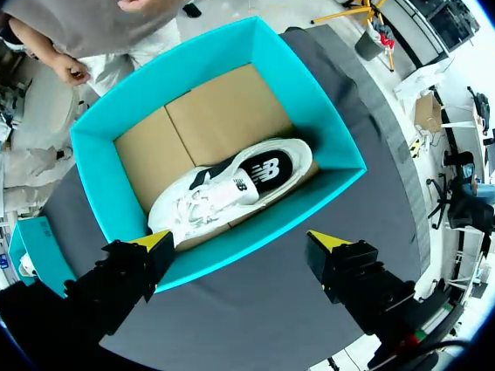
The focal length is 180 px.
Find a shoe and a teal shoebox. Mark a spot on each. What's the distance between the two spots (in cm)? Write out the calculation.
Shoe: at (210, 196), depth ≈ 25.4 cm
Teal shoebox: at (239, 44), depth ≈ 28.0 cm
Gap across the image ≈ 26.8 cm
Depth gap = 28.0 - 25.4 = 2.6 cm
Straight-line distance = sqrt(gap across the image^2 + depth gap^2) = sqrt(26.8^2 + 2.6^2) = 26.9 cm
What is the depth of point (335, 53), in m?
0.38
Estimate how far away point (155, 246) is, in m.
0.08
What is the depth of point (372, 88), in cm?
37.9
